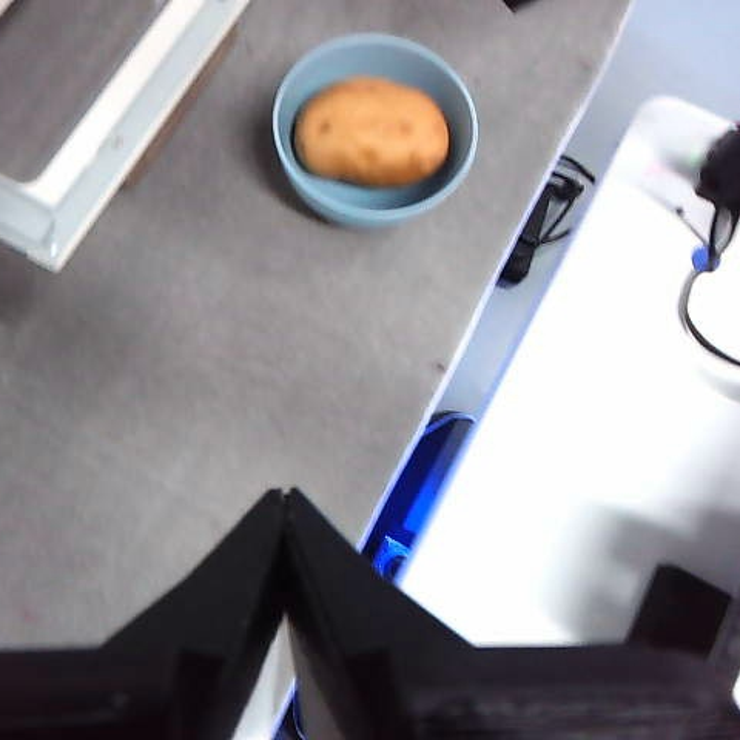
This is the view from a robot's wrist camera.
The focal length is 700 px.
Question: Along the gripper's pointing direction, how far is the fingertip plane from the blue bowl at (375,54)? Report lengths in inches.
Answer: approx. 14.5 in

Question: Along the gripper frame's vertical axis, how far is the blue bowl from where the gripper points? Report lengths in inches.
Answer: 4.0 in up

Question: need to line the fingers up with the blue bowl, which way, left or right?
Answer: right

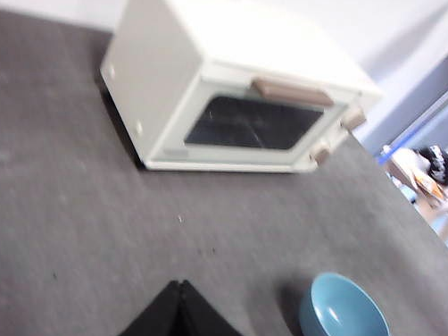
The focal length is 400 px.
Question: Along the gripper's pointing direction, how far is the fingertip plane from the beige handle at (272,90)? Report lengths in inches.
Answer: approx. 15.1 in

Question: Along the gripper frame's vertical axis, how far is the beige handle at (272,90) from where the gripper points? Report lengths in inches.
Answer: 1.5 in up

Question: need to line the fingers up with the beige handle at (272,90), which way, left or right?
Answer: right

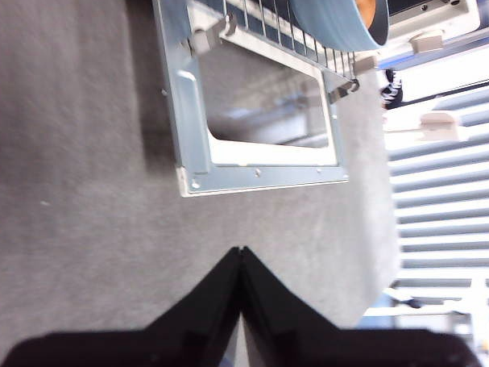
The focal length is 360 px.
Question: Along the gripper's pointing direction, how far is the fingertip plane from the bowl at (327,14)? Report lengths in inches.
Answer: approx. 8.4 in

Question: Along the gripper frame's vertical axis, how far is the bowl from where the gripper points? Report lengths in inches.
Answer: 3.8 in up

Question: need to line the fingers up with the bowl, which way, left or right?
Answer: right

